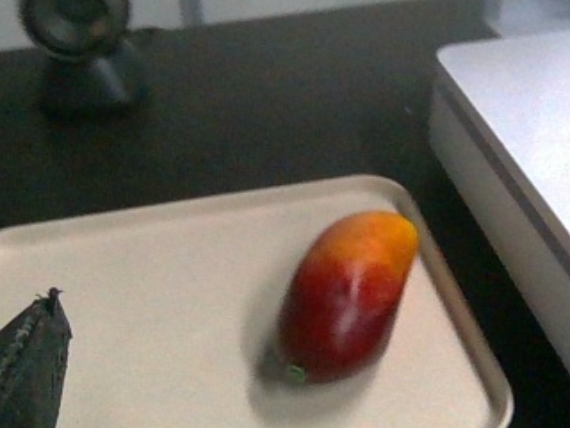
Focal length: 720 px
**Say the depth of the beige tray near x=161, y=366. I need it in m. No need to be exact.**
0.39

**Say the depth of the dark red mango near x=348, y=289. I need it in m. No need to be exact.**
0.36

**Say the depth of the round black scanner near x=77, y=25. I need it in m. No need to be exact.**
0.59

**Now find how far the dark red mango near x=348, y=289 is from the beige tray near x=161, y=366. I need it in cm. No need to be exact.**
12

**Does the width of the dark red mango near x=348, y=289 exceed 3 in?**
Nope.

